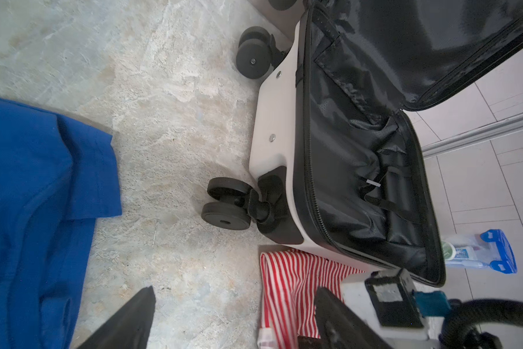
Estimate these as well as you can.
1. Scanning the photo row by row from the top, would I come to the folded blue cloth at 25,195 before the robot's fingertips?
Yes.
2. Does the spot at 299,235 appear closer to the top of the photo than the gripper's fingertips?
Yes.
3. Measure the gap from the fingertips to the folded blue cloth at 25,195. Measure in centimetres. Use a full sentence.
The distance separating the folded blue cloth at 25,195 from the fingertips is 17.8 cm.
